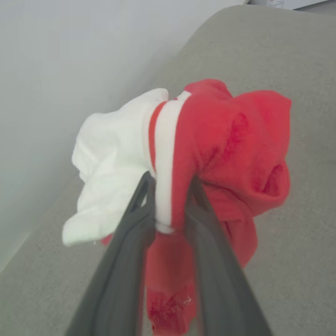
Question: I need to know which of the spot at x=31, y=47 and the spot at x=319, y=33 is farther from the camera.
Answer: The spot at x=319, y=33 is more distant.

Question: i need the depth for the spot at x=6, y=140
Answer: It's roughly 16.1 inches from the lens.

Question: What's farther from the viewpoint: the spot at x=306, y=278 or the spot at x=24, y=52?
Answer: Looks like the spot at x=24, y=52.

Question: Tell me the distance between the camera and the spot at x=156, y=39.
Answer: I'd say 21.4 inches.

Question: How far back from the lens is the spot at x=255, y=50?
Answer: 17.3 inches, roughly.

